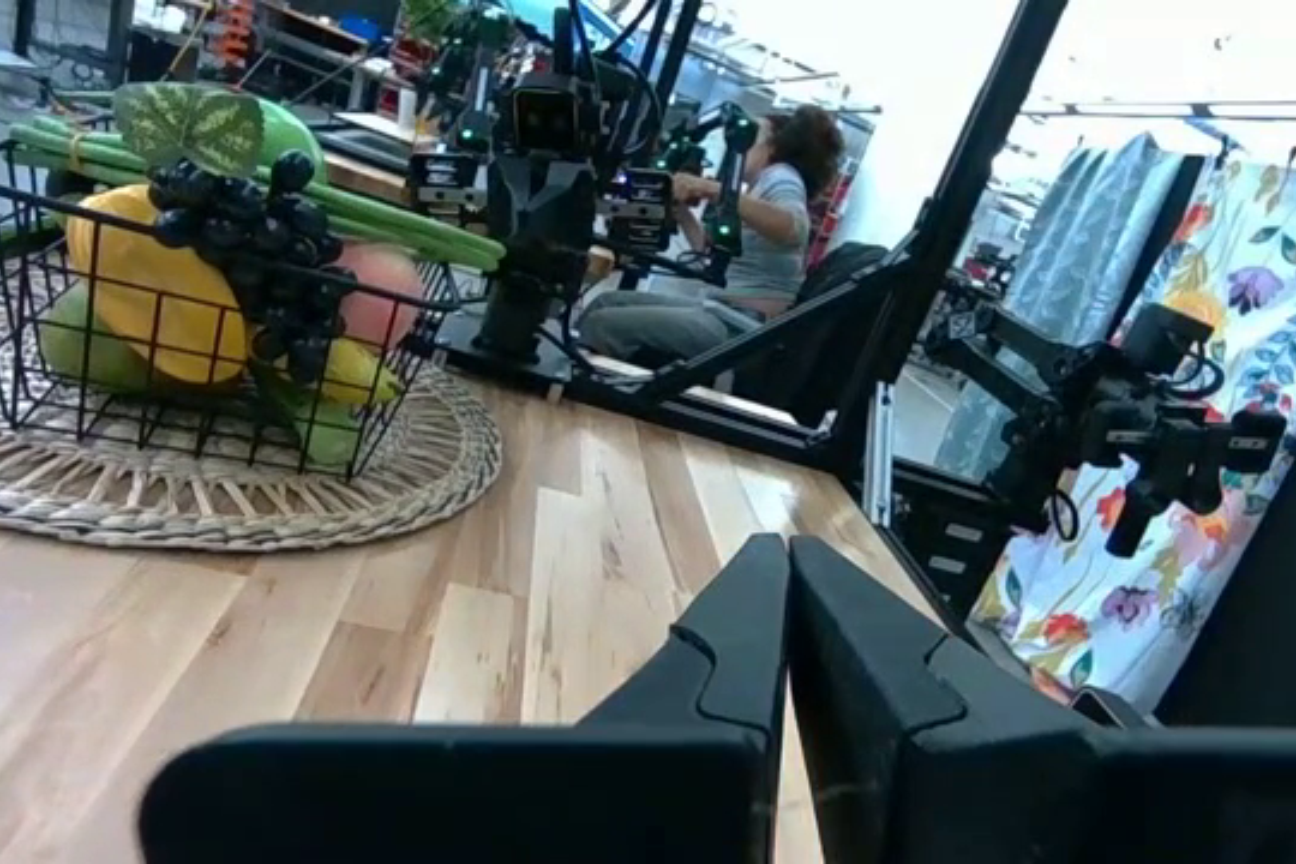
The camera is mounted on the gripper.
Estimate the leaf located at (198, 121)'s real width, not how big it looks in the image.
From the image, the width of the leaf located at (198, 121) is estimated at 3.2 centimetres.
